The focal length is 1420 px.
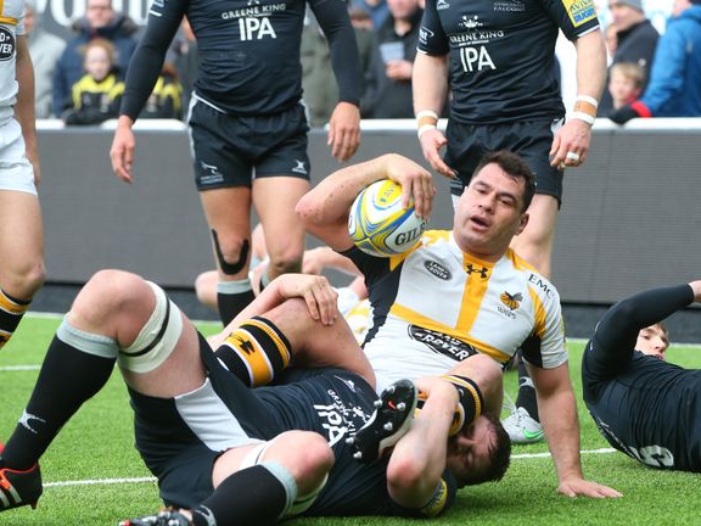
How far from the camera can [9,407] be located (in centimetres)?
777

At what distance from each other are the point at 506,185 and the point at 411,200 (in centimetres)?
41

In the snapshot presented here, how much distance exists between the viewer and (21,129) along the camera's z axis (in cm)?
669

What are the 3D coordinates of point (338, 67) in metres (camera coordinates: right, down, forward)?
(-0.06, -1.05, 7.65)

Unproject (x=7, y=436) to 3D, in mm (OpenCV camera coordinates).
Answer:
(-1600, 810, 6687)

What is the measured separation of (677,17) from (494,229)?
22.3 feet

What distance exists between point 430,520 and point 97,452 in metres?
2.15

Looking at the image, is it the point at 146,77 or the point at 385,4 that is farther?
the point at 385,4

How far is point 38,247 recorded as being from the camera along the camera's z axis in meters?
6.32

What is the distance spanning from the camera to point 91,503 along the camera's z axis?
481 centimetres

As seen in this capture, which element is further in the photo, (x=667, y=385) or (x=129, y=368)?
(x=667, y=385)

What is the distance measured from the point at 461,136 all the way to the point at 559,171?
57 centimetres

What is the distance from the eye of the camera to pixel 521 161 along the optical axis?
528cm

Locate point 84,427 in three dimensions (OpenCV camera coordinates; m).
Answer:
(-1.30, 0.81, 7.00)

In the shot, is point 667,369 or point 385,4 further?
point 385,4

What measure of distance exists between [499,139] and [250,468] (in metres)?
3.37

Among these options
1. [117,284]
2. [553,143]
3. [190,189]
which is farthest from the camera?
[190,189]

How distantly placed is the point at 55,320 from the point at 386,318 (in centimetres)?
847

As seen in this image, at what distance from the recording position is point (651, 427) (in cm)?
549

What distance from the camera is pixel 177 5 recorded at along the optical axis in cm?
781

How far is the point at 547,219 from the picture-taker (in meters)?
6.70

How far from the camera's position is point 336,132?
7.16 m

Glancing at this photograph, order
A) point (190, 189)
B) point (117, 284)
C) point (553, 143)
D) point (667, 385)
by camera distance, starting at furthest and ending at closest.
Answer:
point (190, 189) → point (553, 143) → point (667, 385) → point (117, 284)
